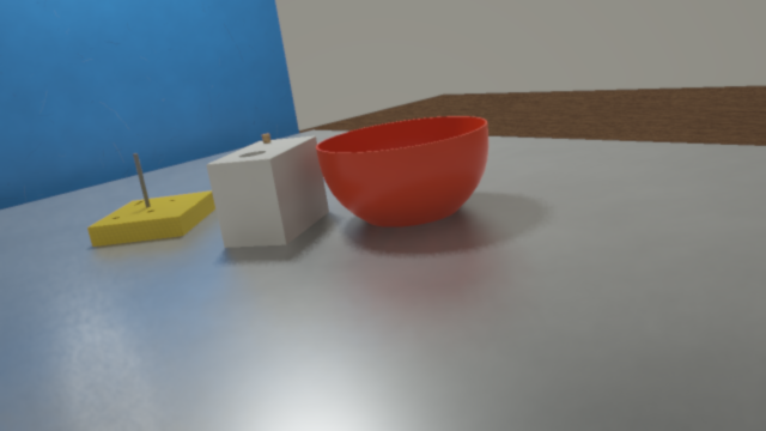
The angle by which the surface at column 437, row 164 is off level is 85°.
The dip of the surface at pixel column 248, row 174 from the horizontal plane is 90°.
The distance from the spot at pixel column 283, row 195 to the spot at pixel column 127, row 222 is 16.2 centimeters.
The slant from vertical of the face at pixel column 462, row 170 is 13°.
